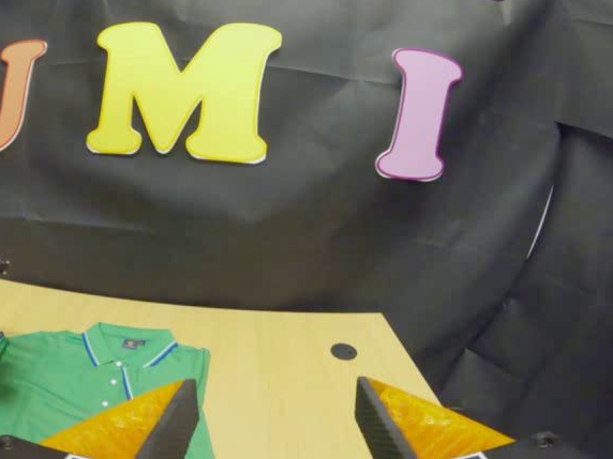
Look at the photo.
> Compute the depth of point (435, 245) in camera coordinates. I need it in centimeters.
78.3 centimeters
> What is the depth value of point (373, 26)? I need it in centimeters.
60.9 centimeters
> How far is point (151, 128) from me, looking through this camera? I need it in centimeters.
60.1 centimeters
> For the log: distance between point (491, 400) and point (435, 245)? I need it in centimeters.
58.2 centimeters
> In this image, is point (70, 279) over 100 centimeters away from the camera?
no
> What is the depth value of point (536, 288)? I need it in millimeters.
769 millimeters
